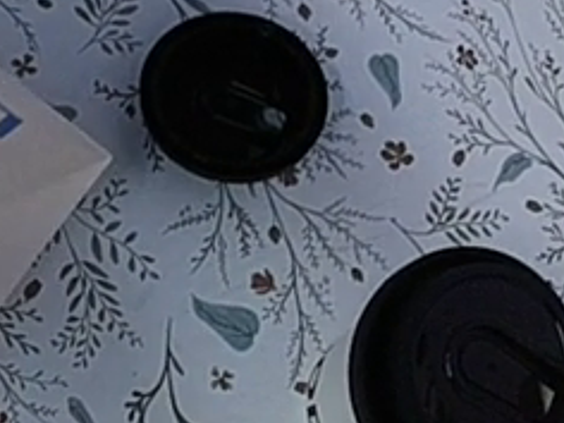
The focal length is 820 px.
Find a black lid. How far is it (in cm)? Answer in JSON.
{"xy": [235, 92], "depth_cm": 40.2}
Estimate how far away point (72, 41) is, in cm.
40.9
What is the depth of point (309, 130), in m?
0.378
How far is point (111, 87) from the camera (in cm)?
40.1
